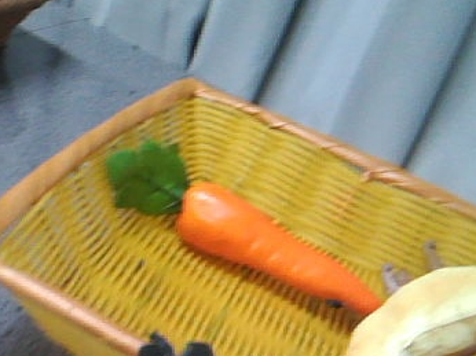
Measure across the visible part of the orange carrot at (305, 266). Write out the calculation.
True size: about 13.2 cm
Edges: (183, 205), (380, 303)
Size in the image = sqrt((380 - 183)^2 + (303 - 205)^2) = 220 px
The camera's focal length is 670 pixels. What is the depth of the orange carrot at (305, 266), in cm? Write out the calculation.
Distance = focal length * true size / size in the image = 670 * 13.2 / 220 = 40.2 cm
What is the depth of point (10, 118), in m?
0.511
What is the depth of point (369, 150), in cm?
66.2
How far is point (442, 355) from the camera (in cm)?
36.0
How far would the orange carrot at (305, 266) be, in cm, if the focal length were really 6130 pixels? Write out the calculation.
Distance = focal length * true size / size in the image = 6130 * 13.2 / 220 = 367.8 cm
